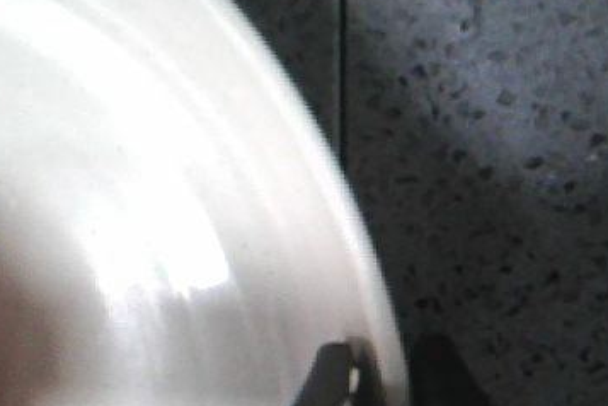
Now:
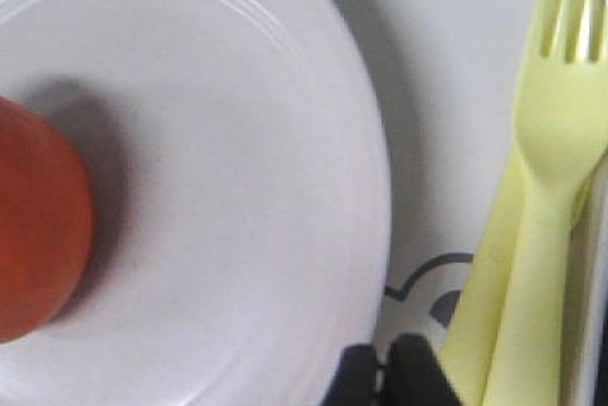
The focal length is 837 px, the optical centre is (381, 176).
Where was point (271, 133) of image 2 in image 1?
out of view
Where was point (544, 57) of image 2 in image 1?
out of view
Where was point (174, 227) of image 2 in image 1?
out of view
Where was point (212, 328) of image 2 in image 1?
out of view
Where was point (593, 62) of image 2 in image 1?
out of view
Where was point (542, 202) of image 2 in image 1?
out of view
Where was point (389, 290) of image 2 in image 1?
out of view
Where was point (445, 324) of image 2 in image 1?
out of view
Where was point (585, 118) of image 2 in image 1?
out of view
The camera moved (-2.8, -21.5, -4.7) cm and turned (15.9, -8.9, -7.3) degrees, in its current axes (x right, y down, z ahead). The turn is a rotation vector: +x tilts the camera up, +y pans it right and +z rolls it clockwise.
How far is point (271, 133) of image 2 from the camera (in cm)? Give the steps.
In image 1: out of view, so can't triangulate
Depth ≈ 24.5 cm
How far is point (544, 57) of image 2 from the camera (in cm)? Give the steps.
In image 1: out of view, so can't triangulate
Depth ≈ 21.6 cm
